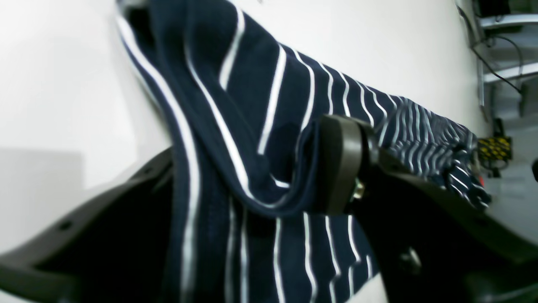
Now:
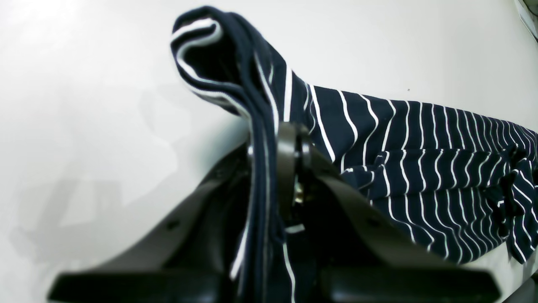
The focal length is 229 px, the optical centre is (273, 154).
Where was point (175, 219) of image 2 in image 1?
on the gripper
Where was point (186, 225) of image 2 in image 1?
on the gripper
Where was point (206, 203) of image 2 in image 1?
on the gripper
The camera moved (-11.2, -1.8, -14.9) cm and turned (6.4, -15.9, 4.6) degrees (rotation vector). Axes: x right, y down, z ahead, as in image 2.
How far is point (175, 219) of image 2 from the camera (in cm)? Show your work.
Match in image 1: it moves with the camera, so can't triangulate
Depth ≈ 6.7 cm
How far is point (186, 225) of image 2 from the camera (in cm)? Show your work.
Match in image 1: it moves with the camera, so can't triangulate
Depth ≈ 6.4 cm
